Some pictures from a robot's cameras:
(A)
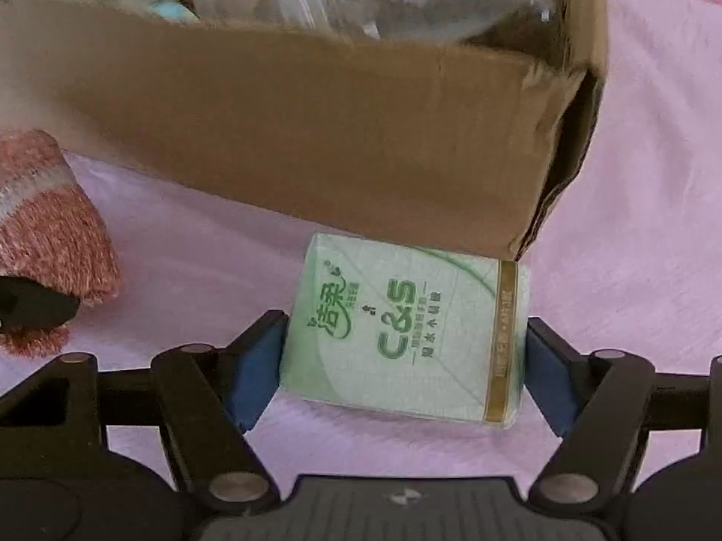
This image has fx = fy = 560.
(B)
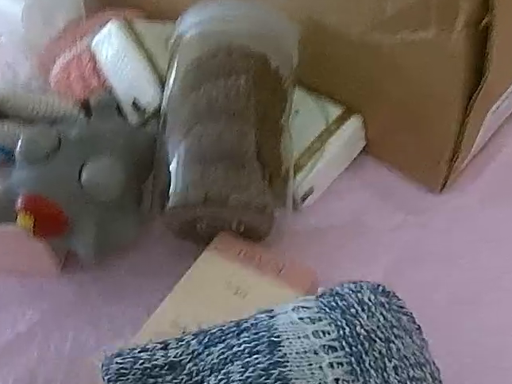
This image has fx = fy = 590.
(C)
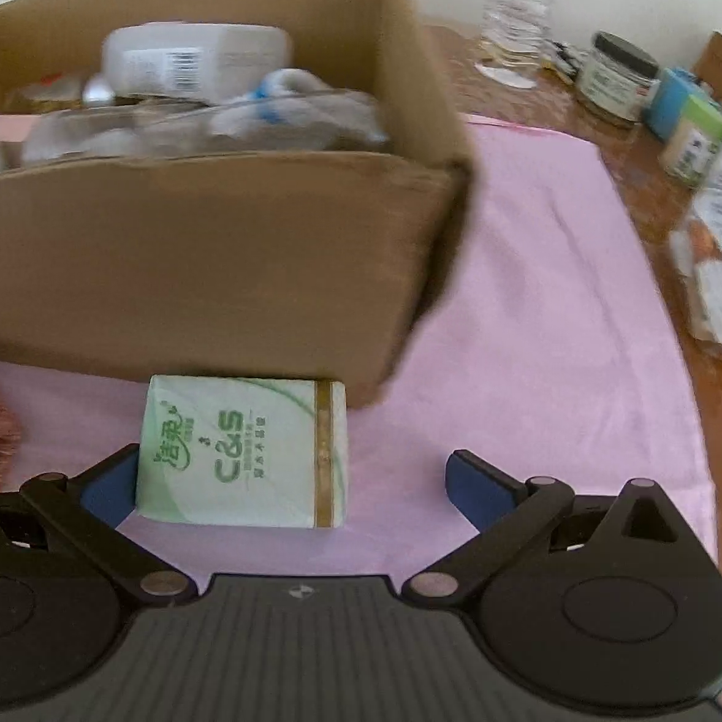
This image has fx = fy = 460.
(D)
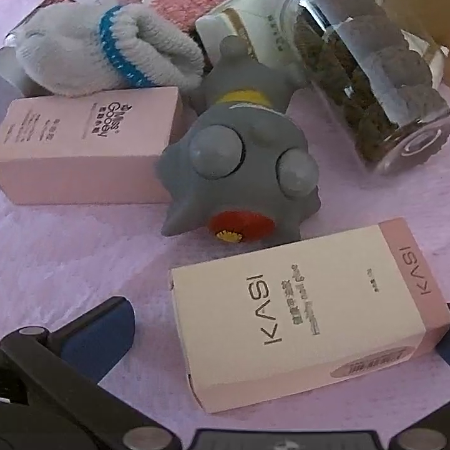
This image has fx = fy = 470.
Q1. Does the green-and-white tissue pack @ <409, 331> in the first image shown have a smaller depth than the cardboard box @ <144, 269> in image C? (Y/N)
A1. N

